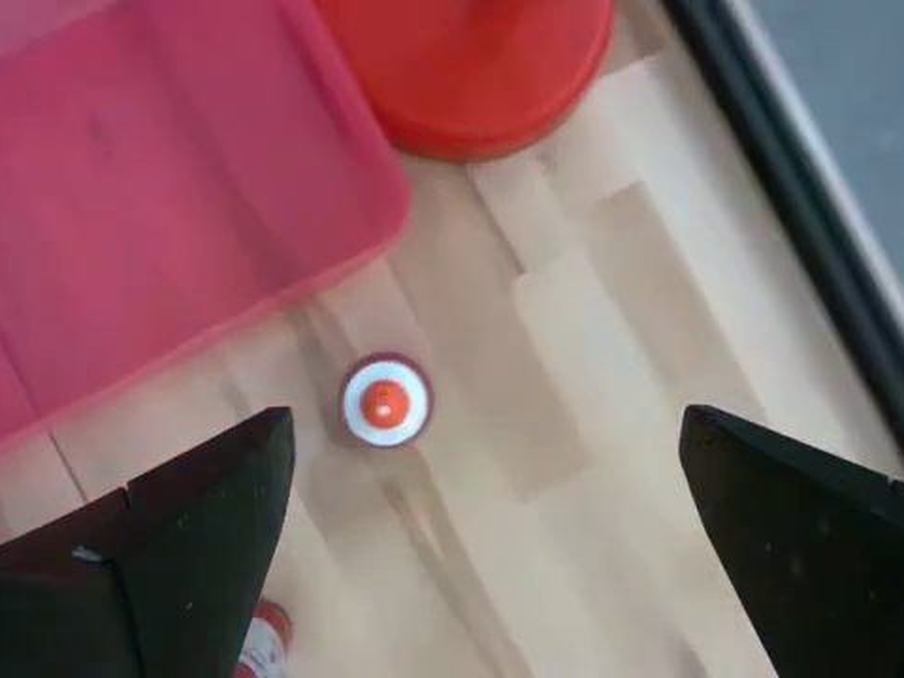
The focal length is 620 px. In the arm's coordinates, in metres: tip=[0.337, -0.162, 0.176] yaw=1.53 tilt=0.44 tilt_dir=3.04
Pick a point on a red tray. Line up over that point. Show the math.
Red tray: at (53, 226)
Going straight down, the gripper lands at: (455, 408)
Error right in the picture ≈ -0.188 m
Error up in the picture ≈ 0.083 m
Picture right, in the arm's axes = (cos(yaw), sin(yaw)) = (cos(1.53), sin(1.53)) = (0.041, 0.999)
Picture up, in the arm's axes = (-sin(yaw), cos(yaw)) = (-0.999, 0.041)
Move = error right × picture right + error up × picture up = -0.188 × (0.041, 0.999) + 0.083 × (-0.999, 0.041) = (-0.091, -0.184) m
New position = tip + move = (0.337, -0.162) + (-0.091, -0.184) = (0.246, -0.346) m
Distance to move = √((-0.091)² + (-0.184)²) = 0.205 m
Lined up before the move (within 0.02 m)? 0.205 ≥ 0.02, so no
